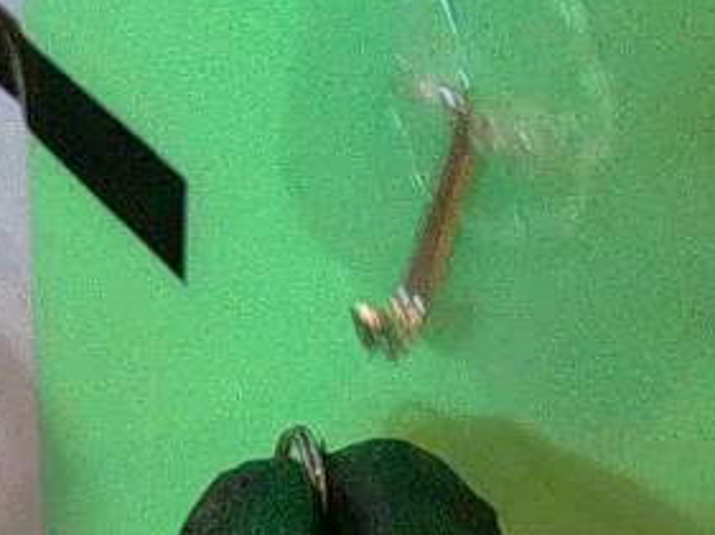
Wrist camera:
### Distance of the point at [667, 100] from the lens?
8.9 cm

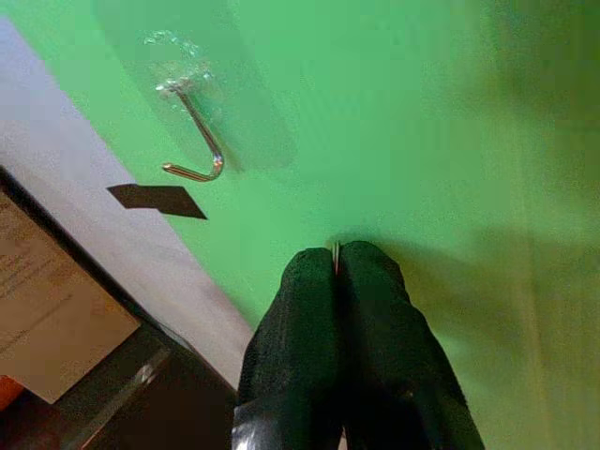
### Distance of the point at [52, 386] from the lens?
55.4 cm

